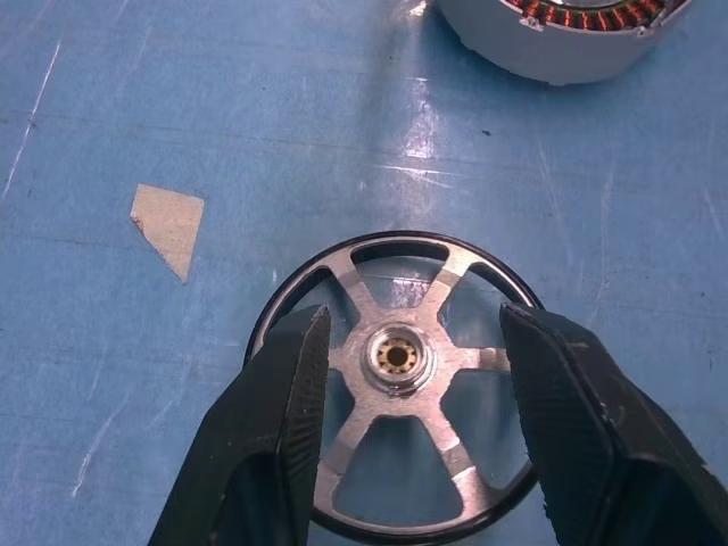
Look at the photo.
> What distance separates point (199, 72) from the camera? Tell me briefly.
Roughly 17.3 centimetres.
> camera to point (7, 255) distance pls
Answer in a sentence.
The depth is 15.4 centimetres.
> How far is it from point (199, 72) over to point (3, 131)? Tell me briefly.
Around 7.6 centimetres, point to point.
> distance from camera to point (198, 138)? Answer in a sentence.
Its depth is about 16.6 centimetres.
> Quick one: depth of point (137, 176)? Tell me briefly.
Approximately 16.2 centimetres.
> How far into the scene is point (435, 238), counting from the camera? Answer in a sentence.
I'd estimate 14.6 centimetres.
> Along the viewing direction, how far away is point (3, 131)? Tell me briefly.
About 16.7 centimetres from the camera.
